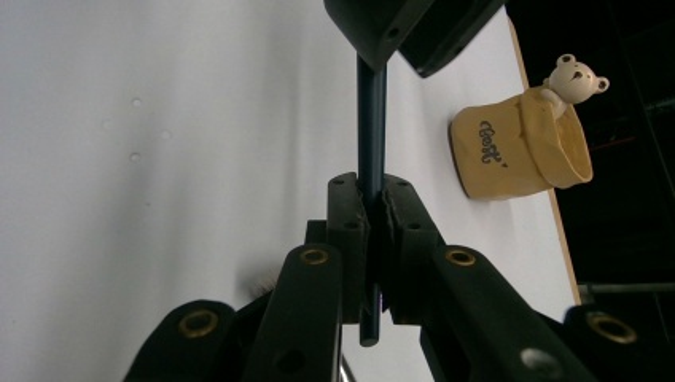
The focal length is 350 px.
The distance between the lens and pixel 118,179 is 0.121 m.
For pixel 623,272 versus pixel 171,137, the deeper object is pixel 623,272.
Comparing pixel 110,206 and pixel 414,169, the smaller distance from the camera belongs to pixel 110,206.
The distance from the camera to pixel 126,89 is 0.130 m.
